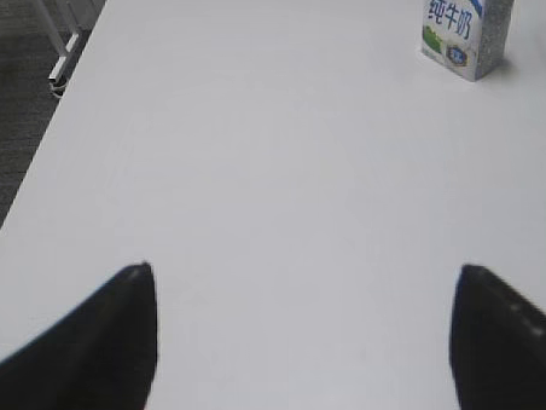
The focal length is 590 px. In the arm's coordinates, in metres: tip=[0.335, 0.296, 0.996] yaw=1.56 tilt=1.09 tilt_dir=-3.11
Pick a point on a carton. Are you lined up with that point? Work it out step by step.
Carton: pixel (470, 4)
Spot straight below the gripper: below the image
Error right in the image ~ 0.119 m
Error up in the image ~ 0.320 m
Image right, in the arm's axes = (cos(yaw), sin(yaw)) = (cos(1.56), sin(1.56)) = (0.011, 1.000)
Image up, in the arm's axes = (-sin(yaw), cos(yaw)) = (-1.000, 0.011)
Move = error right * image right + error up * image up = 0.119 * (0.011, 1.000) + 0.320 * (-1.000, 0.011) = (-0.319, 0.123) m
Target = tip + move = (0.335, 0.296) + (-0.319, 0.123) = (0.016, 0.419) m
Distance to move = sqrt((-0.319)**2 + 0.123**2) = 0.342 m
Lined up (within 0.02 m)? 0.342 >= 0.02, so no
